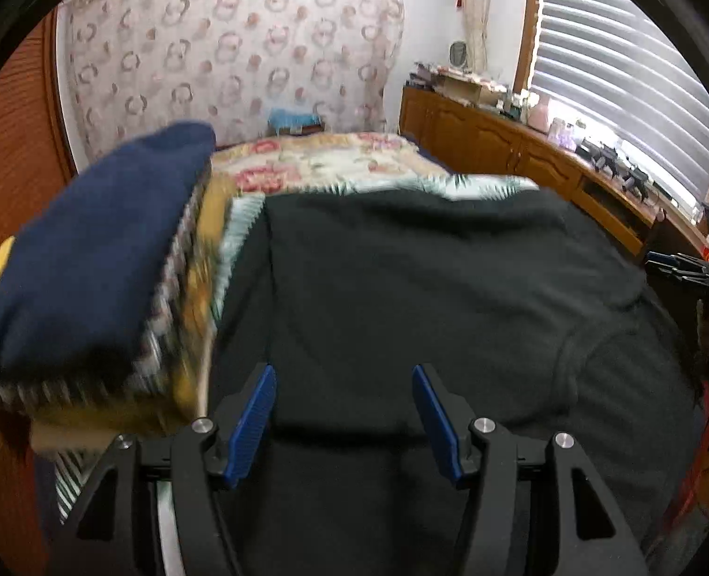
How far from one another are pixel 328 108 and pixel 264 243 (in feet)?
6.361

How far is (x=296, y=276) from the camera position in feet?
0.657

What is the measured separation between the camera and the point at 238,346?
15.8 centimetres

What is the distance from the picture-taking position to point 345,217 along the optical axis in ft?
0.852

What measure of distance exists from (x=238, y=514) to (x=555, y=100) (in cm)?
207.3

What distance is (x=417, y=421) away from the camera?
13.8 cm

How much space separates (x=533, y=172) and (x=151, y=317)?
157.7 centimetres

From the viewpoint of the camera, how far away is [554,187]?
3.549 feet

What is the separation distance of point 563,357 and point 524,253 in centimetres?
12.9

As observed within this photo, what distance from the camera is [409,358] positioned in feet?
0.539

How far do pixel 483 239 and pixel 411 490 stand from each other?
0.790ft

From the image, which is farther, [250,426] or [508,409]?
[508,409]

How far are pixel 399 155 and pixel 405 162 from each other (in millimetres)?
72

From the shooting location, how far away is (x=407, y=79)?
1787mm

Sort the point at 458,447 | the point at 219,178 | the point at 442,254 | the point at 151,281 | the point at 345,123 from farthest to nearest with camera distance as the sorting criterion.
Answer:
1. the point at 345,123
2. the point at 219,178
3. the point at 442,254
4. the point at 151,281
5. the point at 458,447

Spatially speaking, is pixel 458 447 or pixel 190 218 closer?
pixel 458 447

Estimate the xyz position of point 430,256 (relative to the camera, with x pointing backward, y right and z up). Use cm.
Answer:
(-24.1, 6.5, 2.7)

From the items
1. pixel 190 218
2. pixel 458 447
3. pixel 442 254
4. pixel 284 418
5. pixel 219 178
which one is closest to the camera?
pixel 458 447

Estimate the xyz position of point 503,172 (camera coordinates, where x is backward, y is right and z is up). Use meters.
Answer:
(-1.344, 0.824, 0.640)

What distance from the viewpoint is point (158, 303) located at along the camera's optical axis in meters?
0.109

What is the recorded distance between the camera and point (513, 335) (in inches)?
7.47

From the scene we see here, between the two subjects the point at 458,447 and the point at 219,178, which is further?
the point at 219,178

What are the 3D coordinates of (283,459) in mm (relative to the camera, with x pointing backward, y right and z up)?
(-117, -34, -82)
